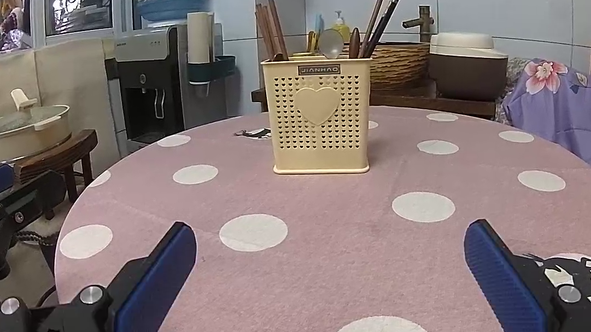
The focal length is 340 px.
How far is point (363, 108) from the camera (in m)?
0.435
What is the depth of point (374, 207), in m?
0.369
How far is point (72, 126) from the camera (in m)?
0.926
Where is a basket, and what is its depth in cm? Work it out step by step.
Location: (318, 97)
Edges: (269, 114), (368, 114)
Size in the image = 368 − 269 = 99 px
Real size ≈ 13.1 cm
Depth = focal length × real size ÷ size in the image = 340 × 13.1 ÷ 99 = 45.0 cm
